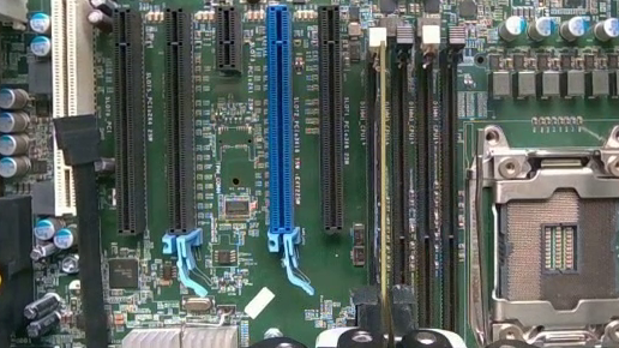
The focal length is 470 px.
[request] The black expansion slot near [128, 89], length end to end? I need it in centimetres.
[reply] 9.0
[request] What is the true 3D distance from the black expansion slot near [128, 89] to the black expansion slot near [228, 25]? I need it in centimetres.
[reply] 4.8
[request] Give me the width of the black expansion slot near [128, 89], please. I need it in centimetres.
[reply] 1.2
